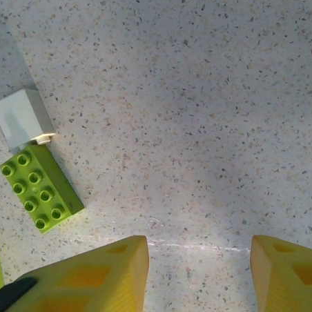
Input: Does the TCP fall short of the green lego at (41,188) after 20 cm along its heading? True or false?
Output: False
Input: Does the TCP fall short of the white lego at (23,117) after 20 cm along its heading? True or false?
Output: False
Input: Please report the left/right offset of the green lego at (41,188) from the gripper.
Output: 0.120 m to the left
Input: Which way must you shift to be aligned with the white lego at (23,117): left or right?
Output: Left
